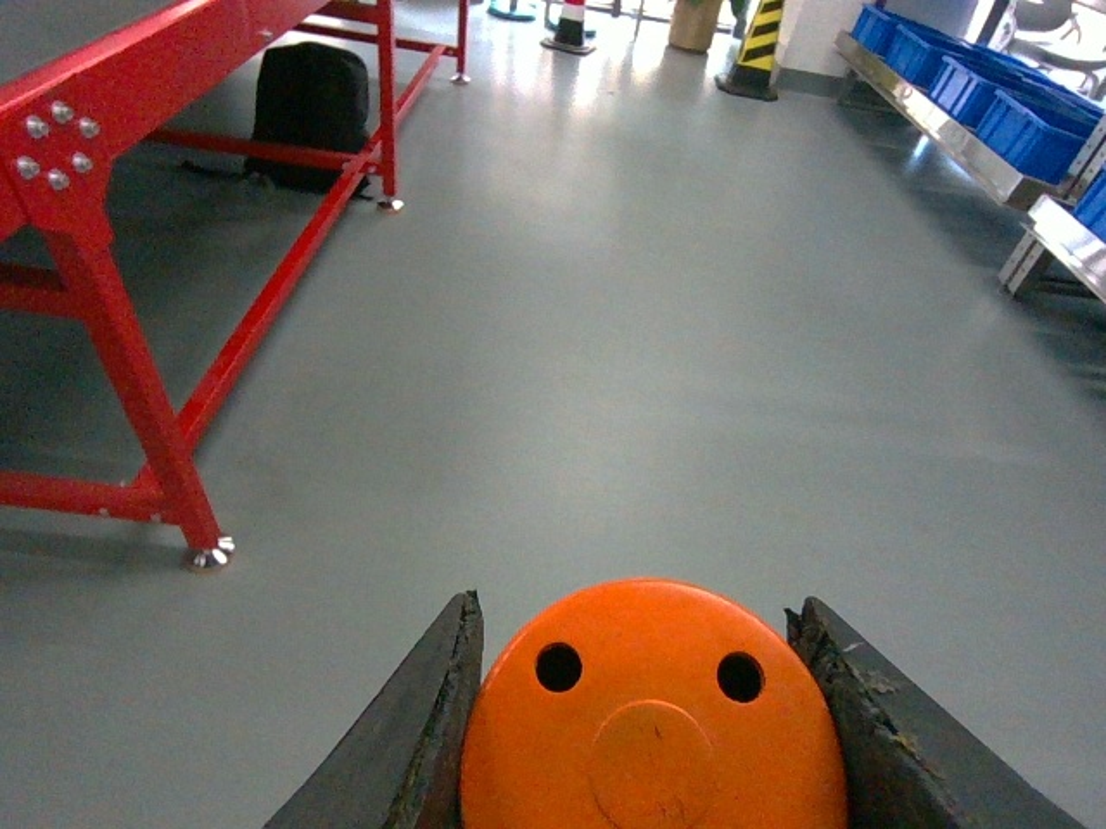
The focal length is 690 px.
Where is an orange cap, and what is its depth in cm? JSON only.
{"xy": [647, 707], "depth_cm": 7.8}
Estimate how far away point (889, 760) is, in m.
0.071
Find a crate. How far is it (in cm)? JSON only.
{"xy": [1039, 147], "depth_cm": 227.0}
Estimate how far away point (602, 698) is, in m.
0.079
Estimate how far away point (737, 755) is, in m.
0.076
